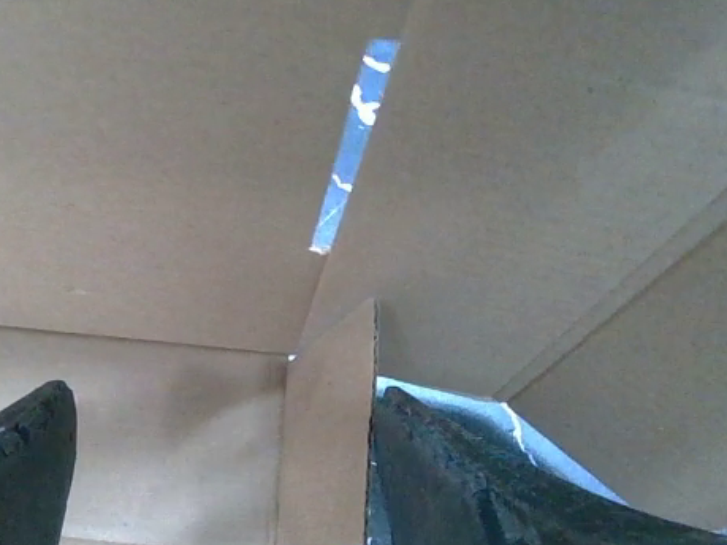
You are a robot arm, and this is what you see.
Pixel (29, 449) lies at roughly 4.1 inches from the camera.
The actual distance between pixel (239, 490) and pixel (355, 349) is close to 2.3 inches.
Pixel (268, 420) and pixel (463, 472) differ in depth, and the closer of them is pixel (463, 472).
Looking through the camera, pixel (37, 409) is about 4.6 inches away.
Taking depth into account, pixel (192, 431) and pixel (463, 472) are 4.6 inches apart.
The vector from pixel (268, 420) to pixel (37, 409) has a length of 3.6 inches.
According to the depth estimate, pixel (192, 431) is 7.7 inches from the camera.
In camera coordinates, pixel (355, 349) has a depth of 6.5 inches.
